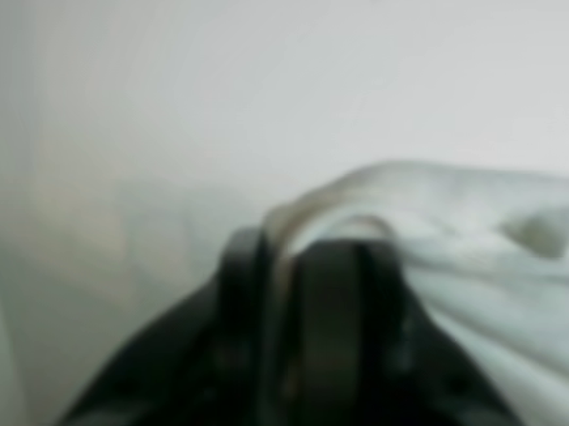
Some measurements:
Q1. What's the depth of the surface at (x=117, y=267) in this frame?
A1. 542 mm

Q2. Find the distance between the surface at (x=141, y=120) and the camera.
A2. 500 mm

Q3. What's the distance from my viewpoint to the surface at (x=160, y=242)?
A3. 526 mm

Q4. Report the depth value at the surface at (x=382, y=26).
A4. 425 mm

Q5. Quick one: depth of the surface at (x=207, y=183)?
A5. 498 mm

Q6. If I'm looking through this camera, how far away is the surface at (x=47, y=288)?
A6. 562 mm

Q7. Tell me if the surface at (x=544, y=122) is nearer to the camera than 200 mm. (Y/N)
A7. N

